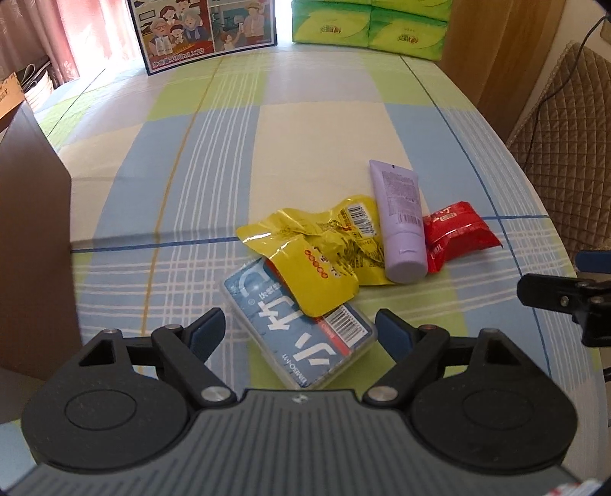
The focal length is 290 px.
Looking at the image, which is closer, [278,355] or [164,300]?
[278,355]

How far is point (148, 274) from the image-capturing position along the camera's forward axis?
188 millimetres

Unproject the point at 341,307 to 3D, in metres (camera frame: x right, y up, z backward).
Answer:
(0.022, -0.034, -0.147)

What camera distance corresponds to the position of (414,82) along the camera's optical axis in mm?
337

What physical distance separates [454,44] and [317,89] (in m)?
0.440

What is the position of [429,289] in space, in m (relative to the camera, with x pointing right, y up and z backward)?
(0.090, -0.033, -0.184)

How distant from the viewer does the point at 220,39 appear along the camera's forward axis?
0.357 m

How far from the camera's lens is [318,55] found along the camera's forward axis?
1.227 ft

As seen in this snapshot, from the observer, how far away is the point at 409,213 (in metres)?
0.188

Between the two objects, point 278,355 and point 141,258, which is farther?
point 141,258

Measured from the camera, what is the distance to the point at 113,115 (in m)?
0.303

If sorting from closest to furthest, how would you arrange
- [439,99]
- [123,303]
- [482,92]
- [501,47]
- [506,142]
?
1. [123,303]
2. [439,99]
3. [501,47]
4. [482,92]
5. [506,142]

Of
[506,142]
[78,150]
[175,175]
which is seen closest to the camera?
[175,175]

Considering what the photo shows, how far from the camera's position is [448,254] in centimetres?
18.6

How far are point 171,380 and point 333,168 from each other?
0.210 meters

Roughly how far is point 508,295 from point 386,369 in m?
0.119

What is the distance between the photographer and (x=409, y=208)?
0.628 ft

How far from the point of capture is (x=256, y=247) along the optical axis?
0.524 ft

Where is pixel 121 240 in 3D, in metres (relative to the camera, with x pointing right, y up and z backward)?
(-0.147, 0.002, -0.202)

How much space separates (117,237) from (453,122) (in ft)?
1.241

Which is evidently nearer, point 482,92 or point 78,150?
point 78,150

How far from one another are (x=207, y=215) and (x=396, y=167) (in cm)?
16.5

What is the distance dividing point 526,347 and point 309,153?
0.247 m
